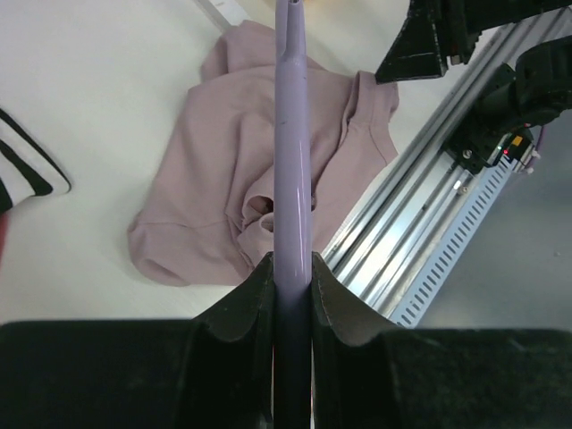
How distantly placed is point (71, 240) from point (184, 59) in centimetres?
24.6

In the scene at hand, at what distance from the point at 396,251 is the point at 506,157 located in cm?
25.4

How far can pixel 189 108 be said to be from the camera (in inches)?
15.41

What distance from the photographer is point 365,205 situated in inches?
18.38

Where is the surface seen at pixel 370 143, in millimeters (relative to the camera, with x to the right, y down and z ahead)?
(108, -97, 473)

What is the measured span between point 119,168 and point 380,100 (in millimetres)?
335

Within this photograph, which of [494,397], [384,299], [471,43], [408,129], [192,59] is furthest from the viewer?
[408,129]

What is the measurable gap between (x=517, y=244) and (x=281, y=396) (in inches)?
21.71

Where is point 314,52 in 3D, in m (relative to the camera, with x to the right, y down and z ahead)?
(0.032, -0.222, 0.474)

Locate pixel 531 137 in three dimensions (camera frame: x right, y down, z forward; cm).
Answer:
(39.2, -12.7, 56.1)

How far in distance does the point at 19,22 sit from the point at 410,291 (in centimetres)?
55.9

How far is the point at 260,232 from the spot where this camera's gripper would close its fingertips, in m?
0.193

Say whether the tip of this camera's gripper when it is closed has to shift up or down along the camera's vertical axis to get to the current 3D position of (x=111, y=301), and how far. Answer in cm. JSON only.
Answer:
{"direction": "down", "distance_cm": 7.2}

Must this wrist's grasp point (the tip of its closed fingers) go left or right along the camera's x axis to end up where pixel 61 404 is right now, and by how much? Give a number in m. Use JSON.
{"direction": "left", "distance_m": 0.021}

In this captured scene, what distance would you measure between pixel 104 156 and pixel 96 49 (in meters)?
0.127

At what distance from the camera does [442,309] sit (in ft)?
1.559

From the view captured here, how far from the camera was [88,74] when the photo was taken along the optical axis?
38.9cm

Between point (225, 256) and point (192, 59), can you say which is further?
point (192, 59)

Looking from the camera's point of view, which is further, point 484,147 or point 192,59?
point 484,147

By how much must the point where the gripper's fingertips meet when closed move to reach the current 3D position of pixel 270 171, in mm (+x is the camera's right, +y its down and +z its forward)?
(-23, -67, 230)

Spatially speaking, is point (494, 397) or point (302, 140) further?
point (302, 140)

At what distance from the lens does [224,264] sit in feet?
1.269

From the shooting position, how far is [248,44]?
41.0cm

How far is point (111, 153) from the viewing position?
1.265 ft

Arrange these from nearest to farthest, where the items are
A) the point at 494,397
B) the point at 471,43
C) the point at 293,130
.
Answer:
the point at 494,397
the point at 293,130
the point at 471,43

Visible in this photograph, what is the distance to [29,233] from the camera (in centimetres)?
35.4

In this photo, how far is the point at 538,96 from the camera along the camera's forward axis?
414 millimetres
